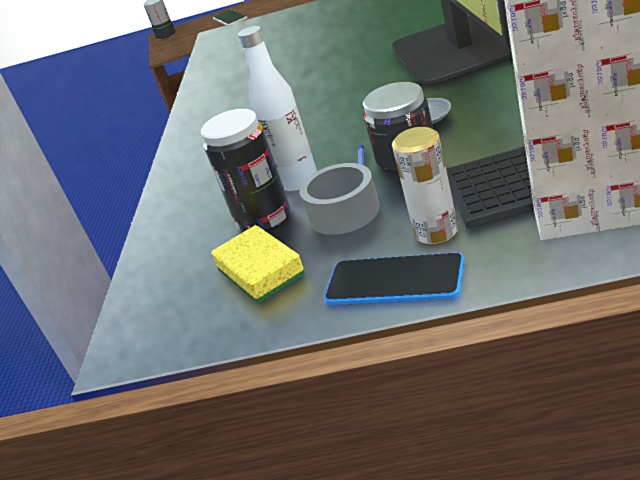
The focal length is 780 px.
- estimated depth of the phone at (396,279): 88 centimeters
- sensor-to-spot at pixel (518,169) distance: 98 centimeters
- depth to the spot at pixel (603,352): 44 centimeters
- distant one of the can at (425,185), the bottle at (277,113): the bottle
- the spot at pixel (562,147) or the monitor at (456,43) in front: the spot at pixel (562,147)
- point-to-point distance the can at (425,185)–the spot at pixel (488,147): 24 centimeters
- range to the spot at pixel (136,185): 346 centimeters
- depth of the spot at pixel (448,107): 117 centimeters
